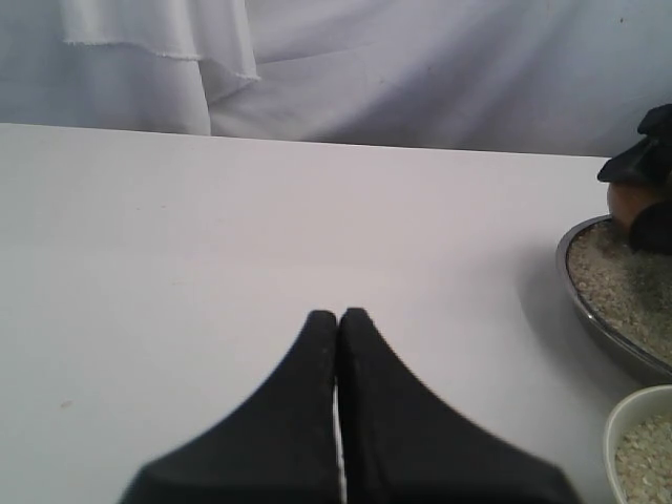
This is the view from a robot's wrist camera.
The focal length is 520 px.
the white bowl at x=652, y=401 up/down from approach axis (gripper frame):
down: 11 cm
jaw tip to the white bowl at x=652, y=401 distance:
23 cm
